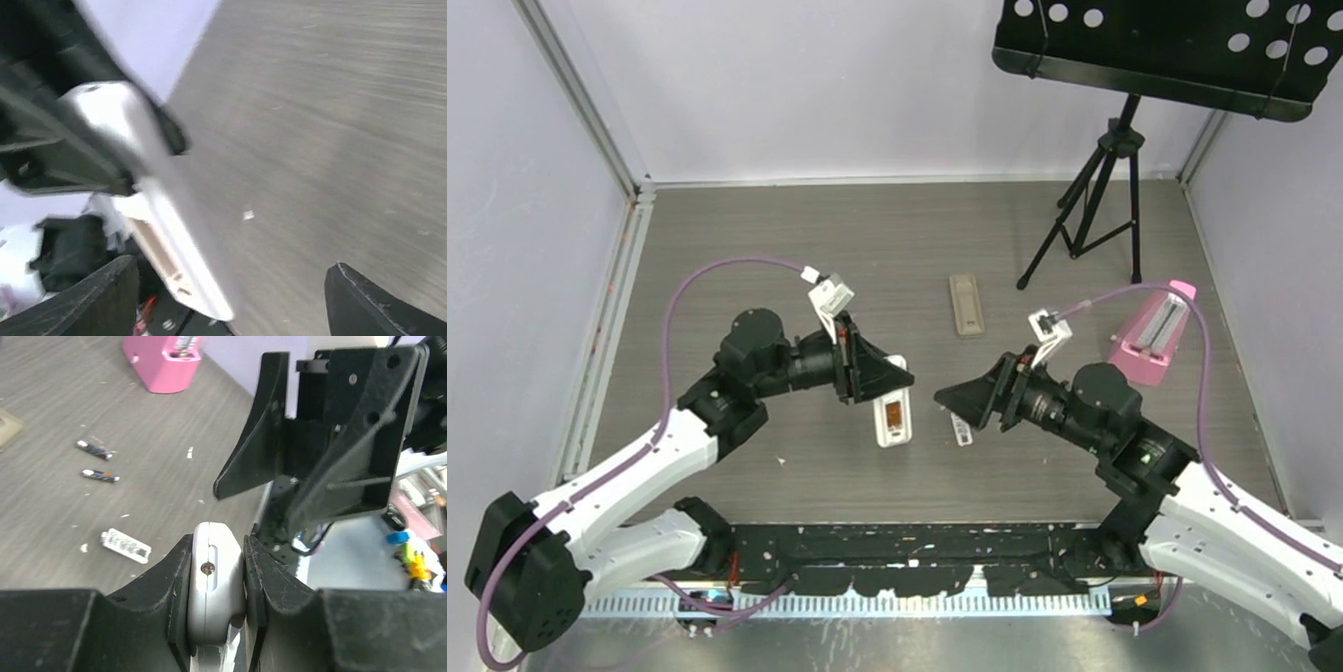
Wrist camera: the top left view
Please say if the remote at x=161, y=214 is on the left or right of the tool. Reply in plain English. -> In the photo, the remote at x=161, y=214 is found to the left of the gripper.
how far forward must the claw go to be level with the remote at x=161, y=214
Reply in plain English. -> Along the gripper's pointing direction, the remote at x=161, y=214 lies ahead of the fingertips by 4.2 centimeters.
